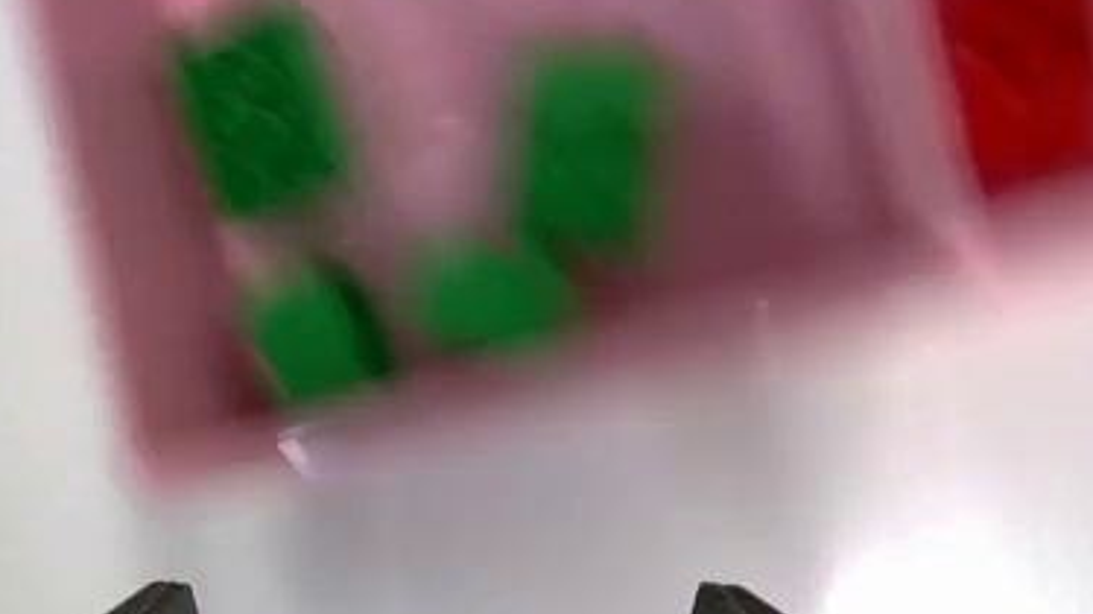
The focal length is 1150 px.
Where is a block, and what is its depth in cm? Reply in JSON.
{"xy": [594, 97], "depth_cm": 25.4}
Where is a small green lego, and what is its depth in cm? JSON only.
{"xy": [255, 89], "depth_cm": 26.0}
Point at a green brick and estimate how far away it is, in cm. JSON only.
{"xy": [314, 326], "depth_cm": 25.3}
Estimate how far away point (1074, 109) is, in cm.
23.0
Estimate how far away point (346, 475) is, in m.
0.282
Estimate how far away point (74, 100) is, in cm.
22.4
